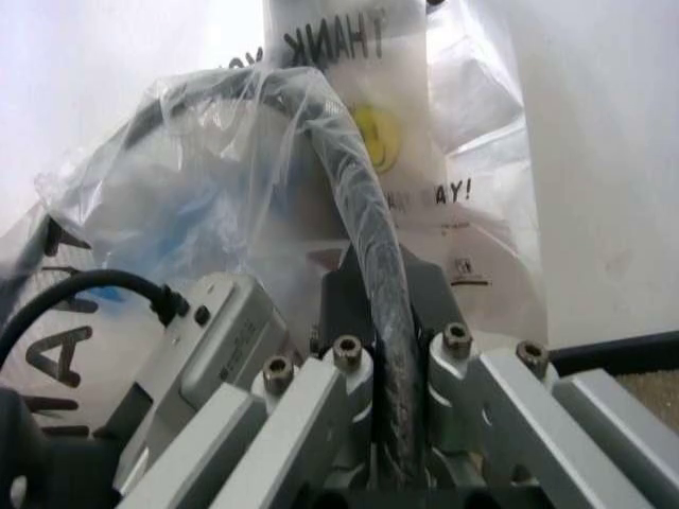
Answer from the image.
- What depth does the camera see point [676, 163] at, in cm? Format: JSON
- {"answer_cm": 39.5}
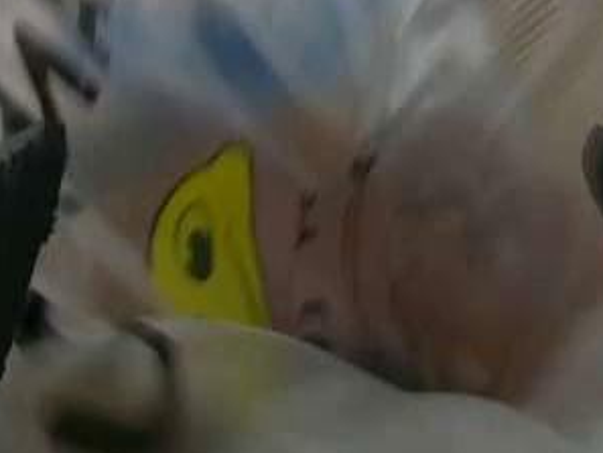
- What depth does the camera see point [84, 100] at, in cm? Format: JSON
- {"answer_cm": 21.6}
